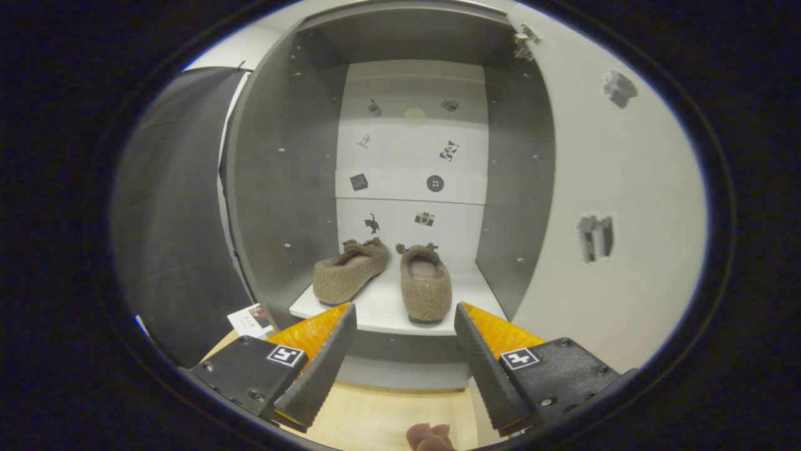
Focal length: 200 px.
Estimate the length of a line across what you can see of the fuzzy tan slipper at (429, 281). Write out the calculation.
Actual span: about 6.1 cm
Opposite edges: (401, 285), (449, 279)
Span in pixels = sqrt((449 - 401)^2 + (285 - 279)^2) = 48 px
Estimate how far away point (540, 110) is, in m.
0.15
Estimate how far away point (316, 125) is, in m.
0.31
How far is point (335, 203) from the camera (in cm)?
44.6
